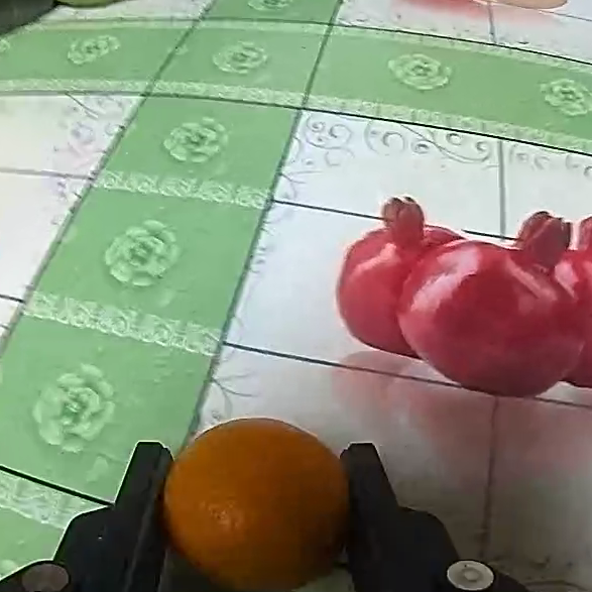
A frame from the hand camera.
Check whether the width of the orange seen at x=254, y=500 is under 5.1 centimeters.

Yes.

